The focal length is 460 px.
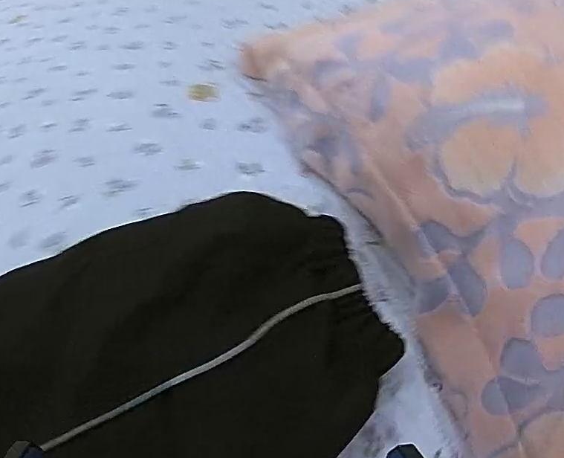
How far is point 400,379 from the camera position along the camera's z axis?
215mm

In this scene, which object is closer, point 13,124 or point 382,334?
point 382,334

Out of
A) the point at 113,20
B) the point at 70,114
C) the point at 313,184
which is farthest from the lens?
the point at 113,20

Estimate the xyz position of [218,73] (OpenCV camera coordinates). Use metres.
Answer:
(-0.052, -0.140, 0.391)

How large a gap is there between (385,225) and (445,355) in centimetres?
7.2

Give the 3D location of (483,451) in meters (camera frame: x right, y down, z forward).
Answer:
(0.097, 0.096, 0.180)

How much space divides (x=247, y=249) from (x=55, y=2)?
1.701ft

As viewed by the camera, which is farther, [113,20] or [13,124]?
[113,20]

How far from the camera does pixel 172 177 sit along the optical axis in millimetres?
323

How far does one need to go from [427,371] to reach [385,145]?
0.115m

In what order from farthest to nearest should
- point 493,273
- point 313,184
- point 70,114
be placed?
point 70,114
point 313,184
point 493,273

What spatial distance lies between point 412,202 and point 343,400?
0.325 feet

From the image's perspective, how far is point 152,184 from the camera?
12.60 inches

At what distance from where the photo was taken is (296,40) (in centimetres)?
28.6

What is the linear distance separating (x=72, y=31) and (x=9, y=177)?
22.8 cm

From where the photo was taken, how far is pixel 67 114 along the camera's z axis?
0.374 meters

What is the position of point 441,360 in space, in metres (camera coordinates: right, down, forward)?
(0.079, 0.060, 0.208)

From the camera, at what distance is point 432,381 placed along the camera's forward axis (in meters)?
0.214

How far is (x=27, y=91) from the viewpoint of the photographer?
40.2cm

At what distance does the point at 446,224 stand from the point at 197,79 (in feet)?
0.875

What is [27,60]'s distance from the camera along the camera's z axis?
17.24 inches

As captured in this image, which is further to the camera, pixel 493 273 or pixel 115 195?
pixel 115 195

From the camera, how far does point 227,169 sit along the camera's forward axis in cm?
32.4
